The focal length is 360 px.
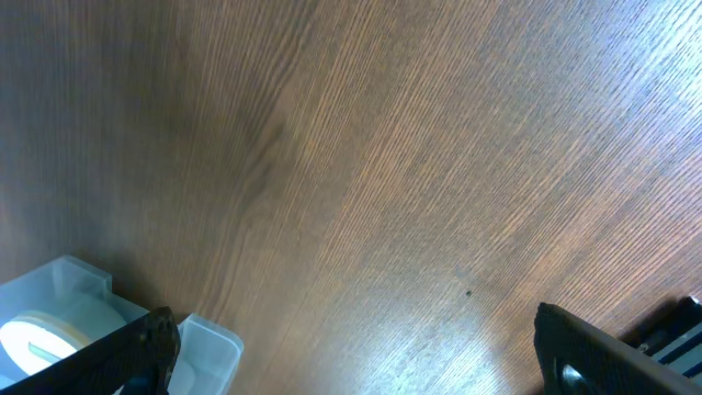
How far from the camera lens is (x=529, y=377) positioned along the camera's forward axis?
31.8 centimetres

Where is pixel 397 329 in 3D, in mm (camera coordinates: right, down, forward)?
(47, 125, 332)

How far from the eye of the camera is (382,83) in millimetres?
243

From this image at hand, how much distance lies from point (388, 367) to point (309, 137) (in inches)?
9.50

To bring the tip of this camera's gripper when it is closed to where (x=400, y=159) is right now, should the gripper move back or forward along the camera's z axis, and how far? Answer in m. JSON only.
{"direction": "forward", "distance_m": 0.168}

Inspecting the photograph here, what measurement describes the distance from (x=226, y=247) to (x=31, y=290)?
0.261 meters

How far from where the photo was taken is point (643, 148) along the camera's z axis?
0.221m

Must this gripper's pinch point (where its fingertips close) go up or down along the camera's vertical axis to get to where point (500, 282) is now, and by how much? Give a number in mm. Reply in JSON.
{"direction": "down", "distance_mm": 35}

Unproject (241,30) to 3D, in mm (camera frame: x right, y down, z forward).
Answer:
(-75, -118, 252)

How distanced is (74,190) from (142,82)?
161 millimetres

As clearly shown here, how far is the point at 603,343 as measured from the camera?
70mm

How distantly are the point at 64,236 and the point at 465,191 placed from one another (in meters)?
0.434

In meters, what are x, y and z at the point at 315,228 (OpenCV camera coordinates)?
(-0.028, 0.028, 0.308)

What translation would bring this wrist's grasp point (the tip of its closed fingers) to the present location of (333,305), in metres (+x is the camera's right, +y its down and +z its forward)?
(-0.013, 0.069, 0.244)

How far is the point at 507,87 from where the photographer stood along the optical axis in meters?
0.226

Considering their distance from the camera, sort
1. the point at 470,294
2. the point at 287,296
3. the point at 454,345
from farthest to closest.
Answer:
the point at 287,296 > the point at 454,345 > the point at 470,294

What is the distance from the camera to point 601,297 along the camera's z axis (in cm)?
26.9

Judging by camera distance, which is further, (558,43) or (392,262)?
(392,262)

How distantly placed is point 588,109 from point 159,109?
1.043 feet

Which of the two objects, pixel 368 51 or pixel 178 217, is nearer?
pixel 368 51

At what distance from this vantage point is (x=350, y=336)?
0.351 metres

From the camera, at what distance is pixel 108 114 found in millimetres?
313

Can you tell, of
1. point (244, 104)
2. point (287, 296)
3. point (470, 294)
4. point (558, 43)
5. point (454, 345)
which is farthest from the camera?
point (287, 296)

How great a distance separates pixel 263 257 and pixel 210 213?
6.4 cm

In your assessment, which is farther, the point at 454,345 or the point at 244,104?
the point at 454,345

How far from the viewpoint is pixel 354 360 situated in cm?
36.4

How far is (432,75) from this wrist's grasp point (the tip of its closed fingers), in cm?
18.8
